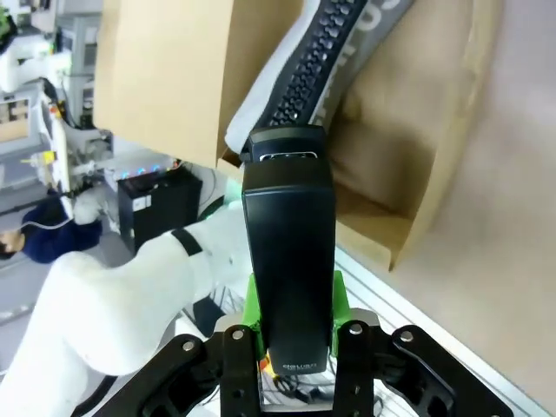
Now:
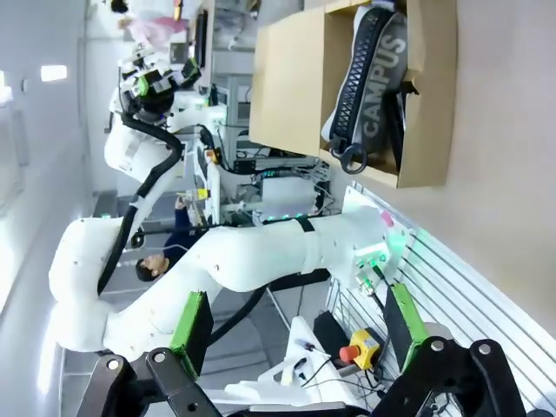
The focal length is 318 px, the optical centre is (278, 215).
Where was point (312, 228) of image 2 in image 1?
[198, 248]
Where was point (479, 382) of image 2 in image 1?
on the gripper
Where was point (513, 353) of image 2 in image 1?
hidden
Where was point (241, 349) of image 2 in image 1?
hidden
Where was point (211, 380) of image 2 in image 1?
hidden
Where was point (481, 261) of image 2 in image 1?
[450, 319]
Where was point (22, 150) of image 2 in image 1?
out of view
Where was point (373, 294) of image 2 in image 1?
hidden
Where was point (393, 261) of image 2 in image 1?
hidden
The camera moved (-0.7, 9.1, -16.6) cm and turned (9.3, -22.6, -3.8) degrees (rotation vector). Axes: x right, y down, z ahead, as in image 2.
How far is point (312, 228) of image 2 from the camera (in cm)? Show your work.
Same point in image 1: (198, 248)
Lens distortion: small
With the camera's turn undone = (198, 248) rotated by (-9.3, 22.6, 3.8) degrees = (321, 300)
Parallax in y = 300 − 228 = 72 px
Pixels from centre = 300 − 215 = 85 px
Depth = (focal length × move down − pixels from centre × move ahead) / parallax = (318 × 9.1 − 85 × (-16.6)) / 72 = (2893.8 − (-1411)) / 72 = 4304.8 / 72 = 59.8 cm
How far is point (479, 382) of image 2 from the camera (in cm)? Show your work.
Same point in image 1: it moves with the camera, so can't triangulate
Depth by eye ≈ 7.7 cm
